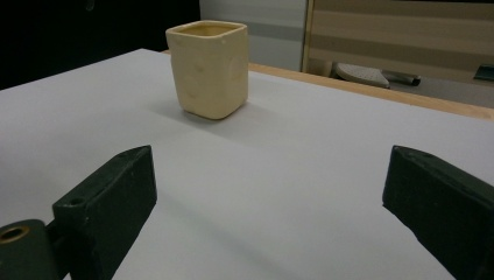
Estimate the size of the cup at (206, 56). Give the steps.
Actual span ≈ 13.3 cm
Opposite edges: (206, 21), (206, 117)
Span in pixels = 117 − 21 = 96 px
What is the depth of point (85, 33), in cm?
100.1
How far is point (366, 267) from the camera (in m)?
0.173
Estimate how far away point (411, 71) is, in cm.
126.8
